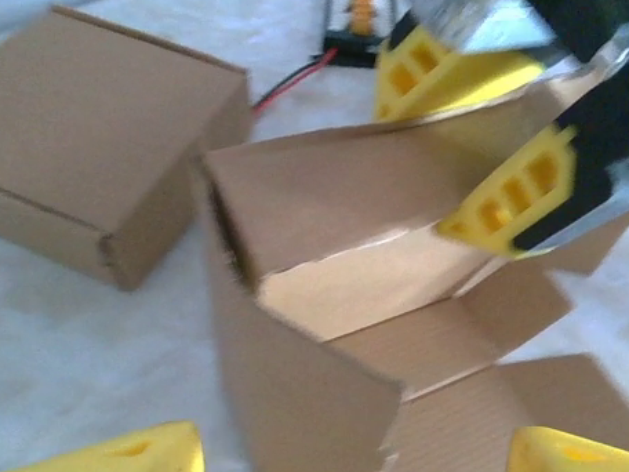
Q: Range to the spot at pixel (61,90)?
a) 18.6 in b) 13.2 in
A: b) 13.2 in
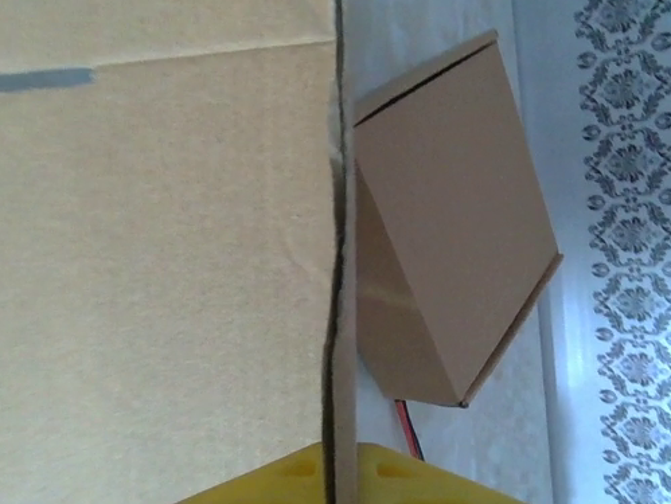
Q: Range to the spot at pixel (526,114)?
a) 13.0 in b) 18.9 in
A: b) 18.9 in
